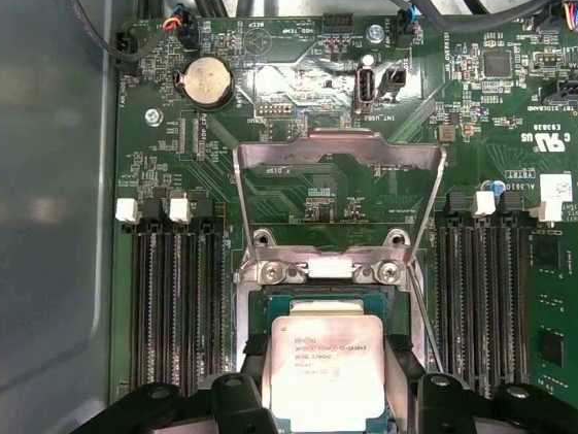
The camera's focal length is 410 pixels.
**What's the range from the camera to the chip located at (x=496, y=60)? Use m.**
It's 0.173 m away.

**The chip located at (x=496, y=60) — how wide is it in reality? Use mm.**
Approximately 11 mm.

